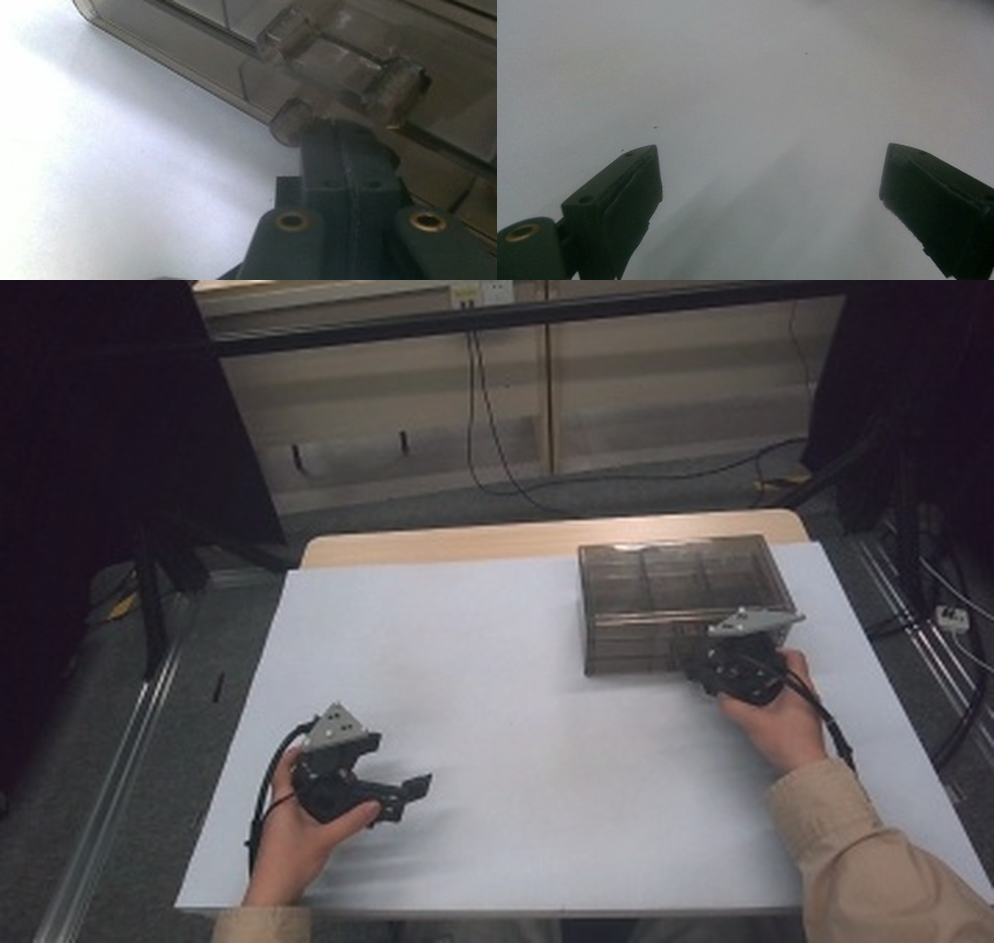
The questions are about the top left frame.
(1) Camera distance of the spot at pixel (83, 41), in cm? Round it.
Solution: 17 cm from the camera.
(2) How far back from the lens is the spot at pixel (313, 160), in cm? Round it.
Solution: Roughly 9 cm from the viewpoint.
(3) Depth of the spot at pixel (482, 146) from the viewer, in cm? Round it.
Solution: Maybe 8 cm.
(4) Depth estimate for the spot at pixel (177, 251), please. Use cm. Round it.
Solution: It's roughly 12 cm from the lens.
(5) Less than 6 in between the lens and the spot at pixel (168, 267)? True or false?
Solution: True
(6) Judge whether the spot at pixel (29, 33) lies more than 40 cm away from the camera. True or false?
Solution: False
